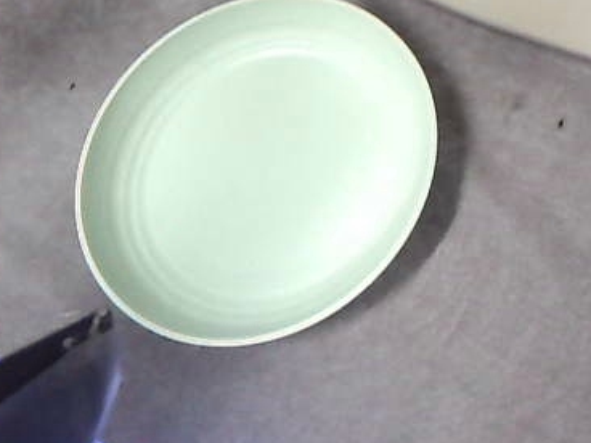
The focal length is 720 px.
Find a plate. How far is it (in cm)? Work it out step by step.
Pixel: (259, 156)
Edge pixels: (109, 294), (402, 44)
Span in pixels = √((402 − 109)² + (294 − 44)²) = 385 px
True span ≈ 19.5 cm
Depth = focal length × true span / span in pixels = 720 × 19.5 / 385 = 36.5 cm
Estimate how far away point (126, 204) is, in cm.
39.4
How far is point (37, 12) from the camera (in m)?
0.490
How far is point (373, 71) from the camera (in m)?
0.390
